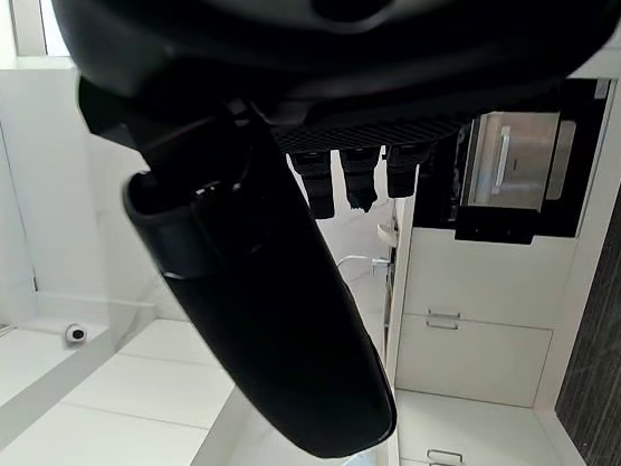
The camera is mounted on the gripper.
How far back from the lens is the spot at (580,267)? 1.22 metres.
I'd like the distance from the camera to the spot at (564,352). 1.32 metres.
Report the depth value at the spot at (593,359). 1.21 metres.
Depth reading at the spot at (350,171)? 0.16 metres.
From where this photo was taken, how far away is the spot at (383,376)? 0.10 metres.
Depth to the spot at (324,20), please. 0.05 metres.
